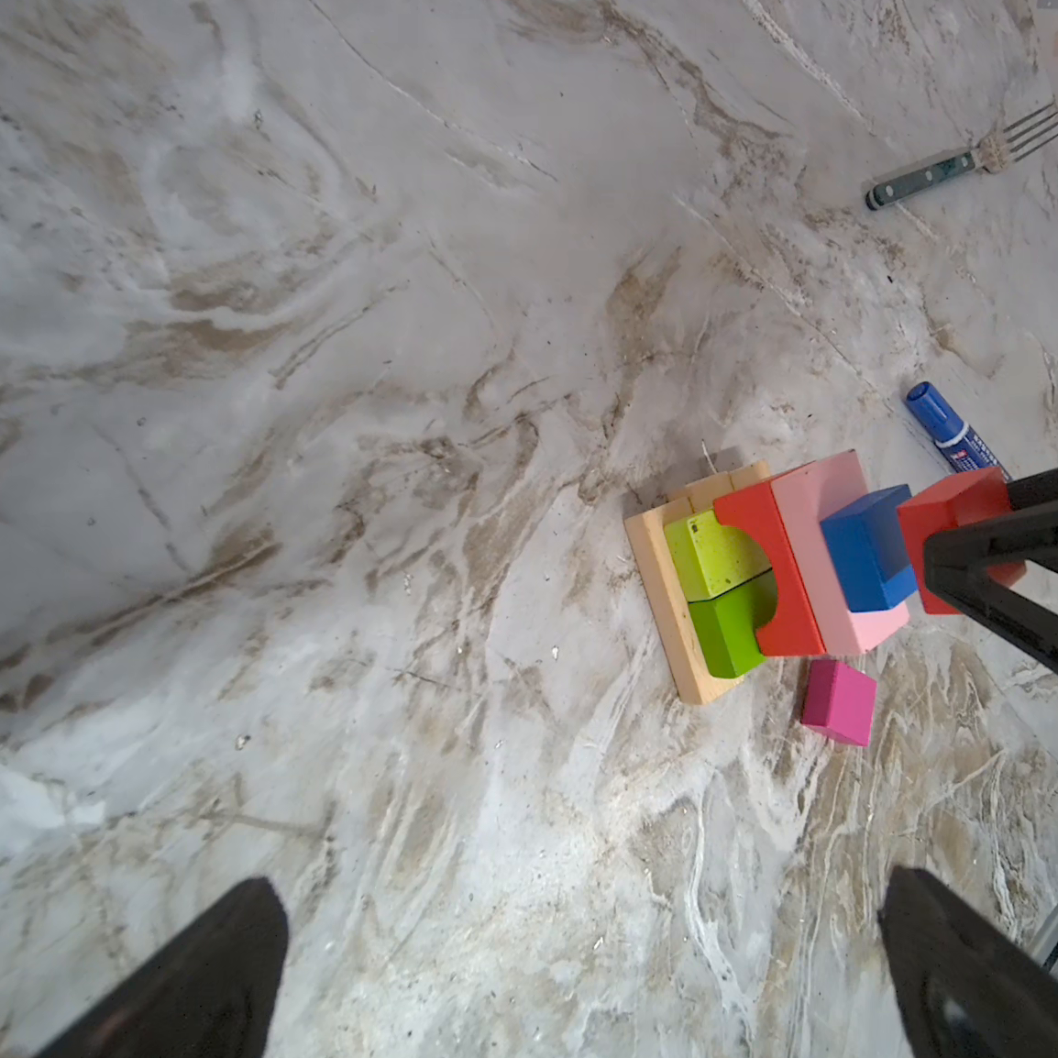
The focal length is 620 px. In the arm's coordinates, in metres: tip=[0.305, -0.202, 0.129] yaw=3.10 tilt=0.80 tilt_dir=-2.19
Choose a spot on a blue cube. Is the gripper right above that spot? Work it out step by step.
Blue cube: at (864, 536)
Going straight down, the gripper lands at: (397, 797)
Gap right in the picture ≈ 0.115 m
Gap up in the picture ≈ 0.074 m
Picture right, in the arm's axes = (cos(yaw), sin(yaw)) = (cos(3.10), sin(3.10)) = (-0.999, 0.042)
Picture up, in the arm's axes = (-sin(yaw), cos(yaw)) = (-0.042, -0.999)
Move = gap right × picture right + gap up × picture up = 0.115 × (-0.999, 0.042) + 0.074 × (-0.042, -0.999) = (-0.118, -0.069) m
Target = tip + move = (0.305, -0.202) + (-0.118, -0.069) = (0.187, -0.271) m
Length of the move = √((-0.118)² + (-0.069)²) = 0.137 m
Lined up (within 0.02 m)? 0.137 ≥ 0.02, so no
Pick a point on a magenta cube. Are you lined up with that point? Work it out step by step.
Magenta cube: at (839, 692)
Going straight down, the gripper lands at: (397, 797)
Gap right in the picture ≈ 0.192 m
Gap up in the picture ≈ 0.028 m
Picture right, in the arm's axes = (cos(yaw), sin(yaw)) = (cos(3.10), sin(3.10)) = (-0.999, 0.042)
Picture up, in the arm's axes = (-sin(yaw), cos(yaw)) = (-0.042, -0.999)
Move = gap right × picture right + gap up × picture up = 0.192 × (-0.999, 0.042) + 0.028 × (-0.042, -0.999) = (-0.193, -0.020) m
Target = tip + move = (0.305, -0.202) + (-0.193, -0.020) = (0.112, -0.222) m
Length of the move = √((-0.193)² + (-0.020)²) = 0.194 m
Lined up (within 0.02 m)? 0.194 ≥ 0.02, so no
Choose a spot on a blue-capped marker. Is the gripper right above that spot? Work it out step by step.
Blue-capped marker: at (955, 436)
Going straight down, the gripper lands at: (397, 797)
Gap right in the picture ≈ 0.301 m
Gap up in the picture ≈ 0.162 m
Picture right, in the arm's axes = (cos(yaw), sin(yaw)) = (cos(3.10), sin(3.10)) = (-0.999, 0.042)
Picture up, in the arm's axes = (-sin(yaw), cos(yaw)) = (-0.042, -0.999)
Move = gap right × picture right + gap up × picture up = 0.301 × (-0.999, 0.042) + 0.162 × (-0.042, -0.999) = (-0.308, -0.149) m
Target = tip + move = (0.305, -0.202) + (-0.308, -0.149) = (-0.003, -0.351) m
Length of the move = √((-0.308)² + (-0.149)²) = 0.342 m
Lined up (within 0.02 m)? 0.342 ≥ 0.02, so no
